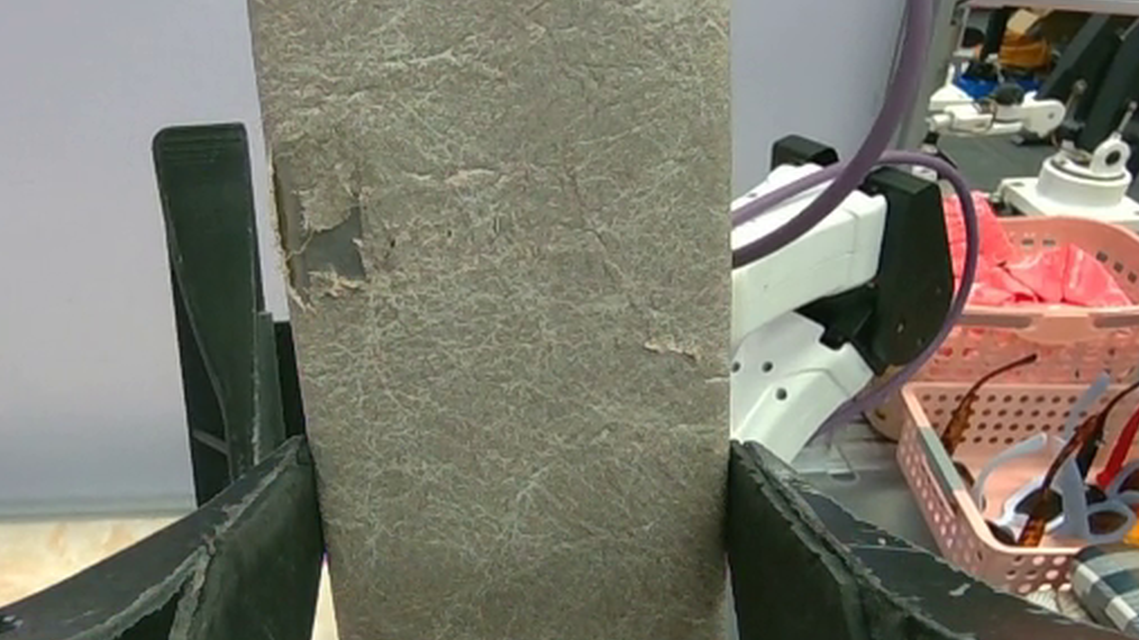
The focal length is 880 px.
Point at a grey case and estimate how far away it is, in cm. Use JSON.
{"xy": [495, 90], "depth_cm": 11.5}
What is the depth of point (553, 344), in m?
0.126
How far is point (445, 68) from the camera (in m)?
0.114
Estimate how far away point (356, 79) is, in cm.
11.4
